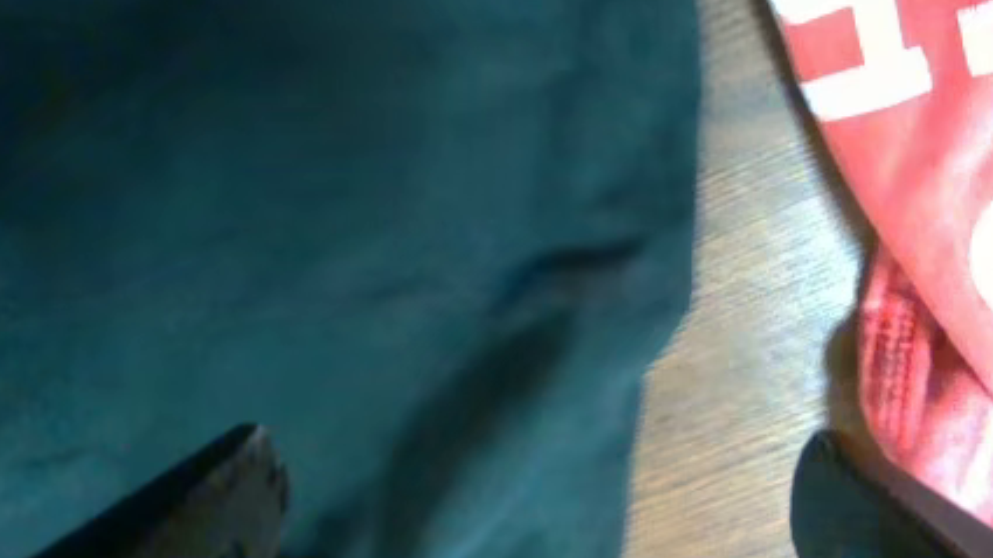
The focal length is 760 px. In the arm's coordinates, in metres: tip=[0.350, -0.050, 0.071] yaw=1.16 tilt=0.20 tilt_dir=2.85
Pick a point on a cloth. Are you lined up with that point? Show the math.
Cloth: pixel (274, 190)
Where the gripper would land: (545, 256)
Error right in the image: about -0.062 m
Error up in the image: about 0.015 m
Image right, in the arm's axes = (cos(yaw), sin(yaw)) = (cos(1.16), sin(1.16)) = (0.399, 0.917)
Image up, in the arm's axes = (-sin(yaw), cos(yaw)) = (-0.917, 0.399)
Move = error right * image right + error up * image up = -0.062 * (0.399, 0.917) + 0.015 * (-0.917, 0.399) = (-0.038, -0.051) m
Goal = tip + move = (0.350, -0.050) + (-0.038, -0.051) = (0.312, -0.101) m
Distance to move = sqrt((-0.038)^2 + (-0.051)^2) = 0.064 m
Lined up (within 0.02 m)? 0.064 >= 0.02, so no
